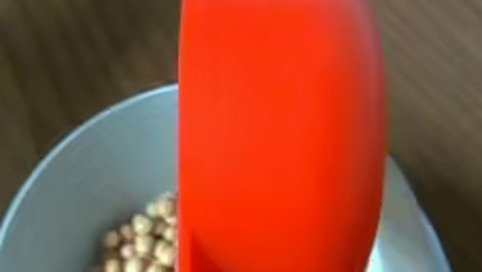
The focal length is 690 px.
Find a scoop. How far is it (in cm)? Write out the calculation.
Position in the image: (279, 45)
Edges: (178, 211), (380, 215)
Span in the image = √((380 - 178)² + (215 - 211)²) = 202 px
Physical span ≈ 2.9 cm
Depth = focal length · physical span / span in the image = 690 · 2.9 / 202 = 9.9 cm
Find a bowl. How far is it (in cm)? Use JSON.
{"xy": [109, 168], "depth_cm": 21.7}
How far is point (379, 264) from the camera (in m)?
0.20
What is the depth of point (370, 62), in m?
0.10
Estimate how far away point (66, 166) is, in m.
0.21
